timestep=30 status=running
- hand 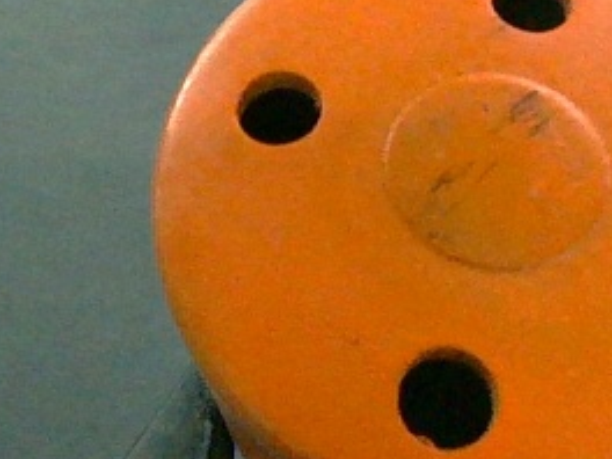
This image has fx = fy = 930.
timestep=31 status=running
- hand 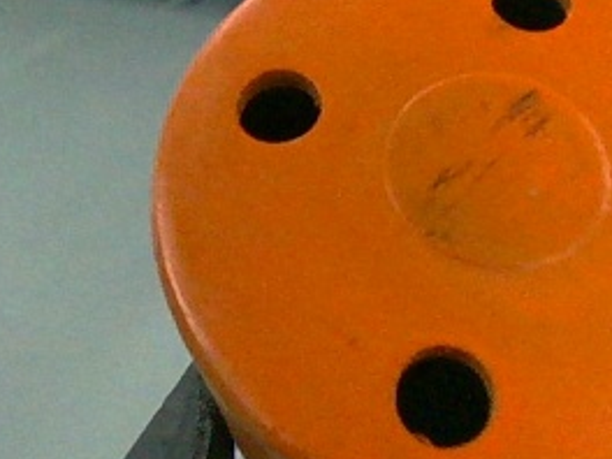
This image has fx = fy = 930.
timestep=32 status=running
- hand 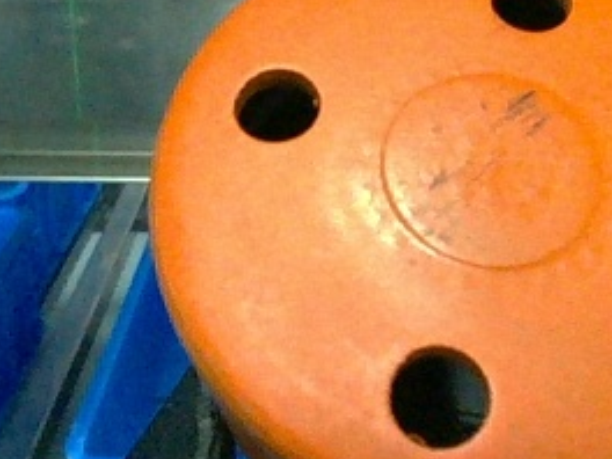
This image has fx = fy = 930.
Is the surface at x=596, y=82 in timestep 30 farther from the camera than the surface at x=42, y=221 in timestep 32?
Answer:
Nope
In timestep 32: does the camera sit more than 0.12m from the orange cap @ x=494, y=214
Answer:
Nope
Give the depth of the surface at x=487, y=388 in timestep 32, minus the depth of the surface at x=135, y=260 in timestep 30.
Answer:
-0.414m
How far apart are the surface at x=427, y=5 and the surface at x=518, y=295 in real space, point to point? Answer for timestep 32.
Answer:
0.022m
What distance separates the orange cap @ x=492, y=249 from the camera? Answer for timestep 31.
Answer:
0.062m
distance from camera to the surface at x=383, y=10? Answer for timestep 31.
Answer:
0.068m
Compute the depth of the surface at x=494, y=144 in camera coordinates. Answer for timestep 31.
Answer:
0.062m
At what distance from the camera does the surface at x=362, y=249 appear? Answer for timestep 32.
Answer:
0.064m
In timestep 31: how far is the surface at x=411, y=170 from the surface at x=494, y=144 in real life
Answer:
0.006m
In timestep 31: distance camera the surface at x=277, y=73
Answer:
0.068m
